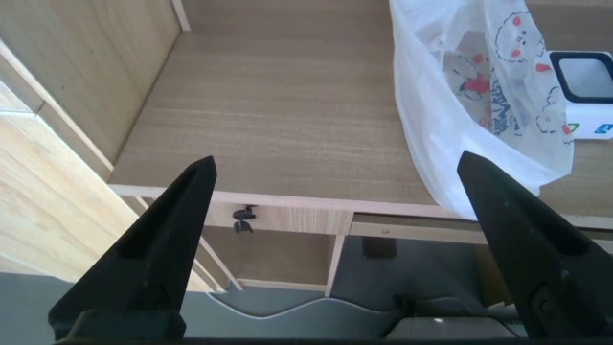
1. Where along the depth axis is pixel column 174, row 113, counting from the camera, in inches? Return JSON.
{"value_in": 17.5}
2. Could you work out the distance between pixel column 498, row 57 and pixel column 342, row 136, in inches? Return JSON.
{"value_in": 9.3}
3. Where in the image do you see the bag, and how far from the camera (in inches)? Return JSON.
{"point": [460, 114], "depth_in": 11.5}
